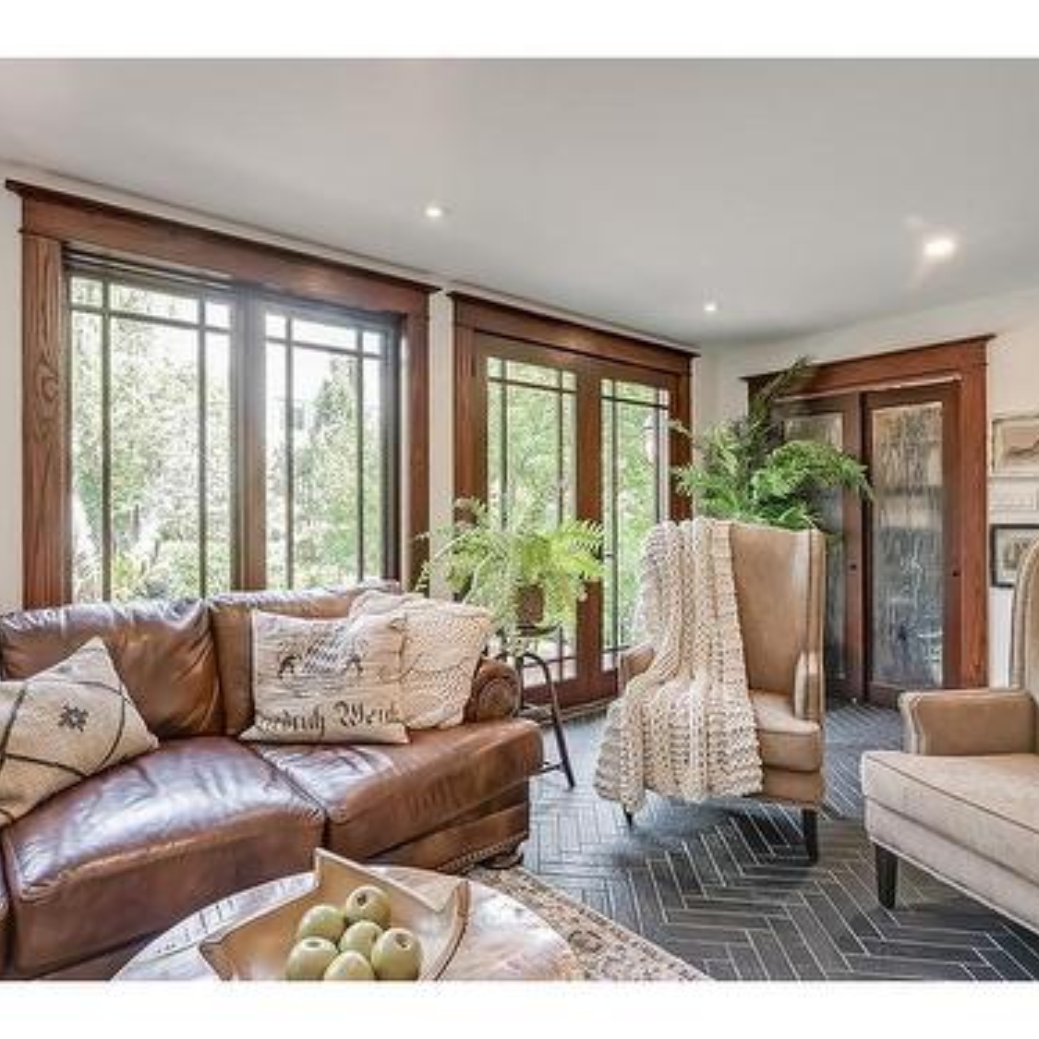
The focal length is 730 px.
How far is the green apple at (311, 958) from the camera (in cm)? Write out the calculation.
Edge pixels: (287, 955), (337, 955)
Actual span ≈ 6.9 cm
Apparent span = 337 - 287 = 50 px
Distance = focal length * actual span / apparent span = 730 * 6.9 / 50 = 100.7 cm
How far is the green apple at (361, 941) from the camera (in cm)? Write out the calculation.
Edge pixels: (340, 952), (382, 927)
Actual span ≈ 7.0 cm
Apparent span = sqrt((382 - 340)^2 + (952 - 927)^2) = 49 px
Distance = focal length * actual span / apparent span = 730 * 7.0 / 49 = 104.3 cm
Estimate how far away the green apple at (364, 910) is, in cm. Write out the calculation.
Edge pixels: (343, 907), (390, 907)
Actual span ≈ 7.5 cm
Apparent span = 390 - 343 = 47 px
Distance = focal length * actual span / apparent span = 730 * 7.5 / 47 = 116.5 cm
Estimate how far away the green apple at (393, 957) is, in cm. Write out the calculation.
Edge pixels: (396, 927), (396, 981)
Actual span ≈ 7.6 cm
Apparent span = 981 - 927 = 54 px
Distance = focal length * actual span / apparent span = 730 * 7.6 / 54 = 102.7 cm
